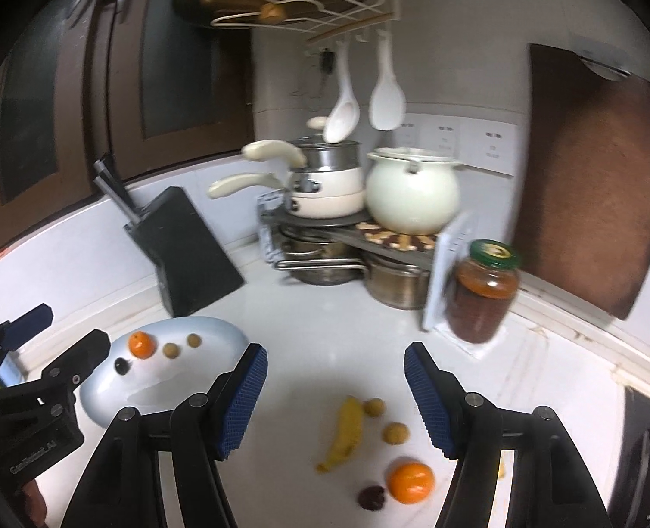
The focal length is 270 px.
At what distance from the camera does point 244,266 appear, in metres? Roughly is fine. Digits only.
0.62

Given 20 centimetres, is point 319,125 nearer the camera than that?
no

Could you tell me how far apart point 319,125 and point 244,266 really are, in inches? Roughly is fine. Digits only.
14

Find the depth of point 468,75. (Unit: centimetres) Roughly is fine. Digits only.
32

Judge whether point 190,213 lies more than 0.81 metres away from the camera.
no

